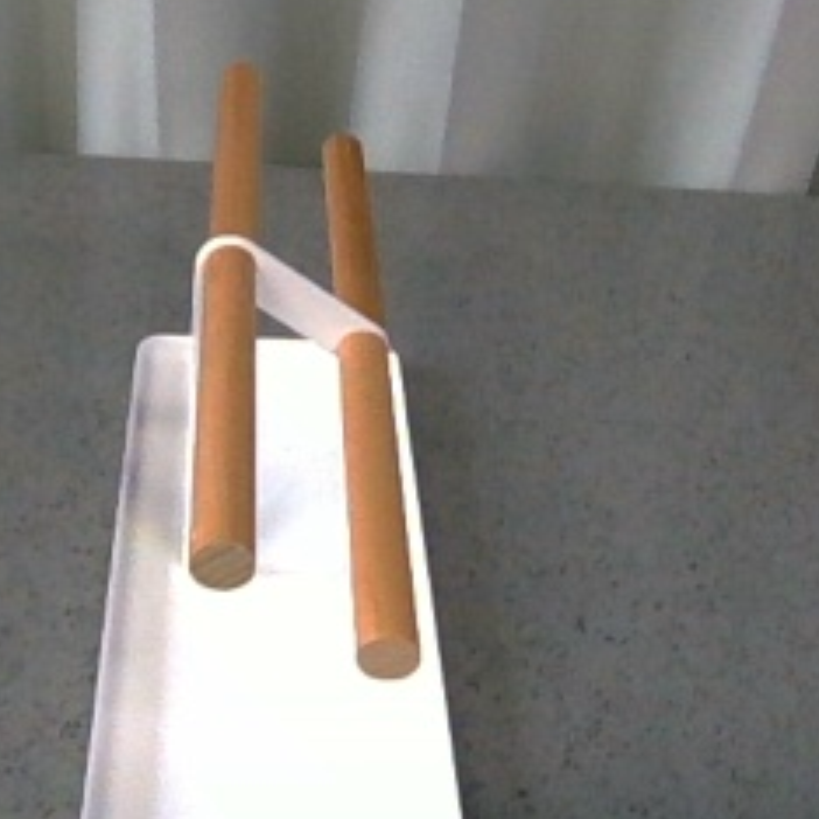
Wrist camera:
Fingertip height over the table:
27 cm.
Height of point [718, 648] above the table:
0 cm.
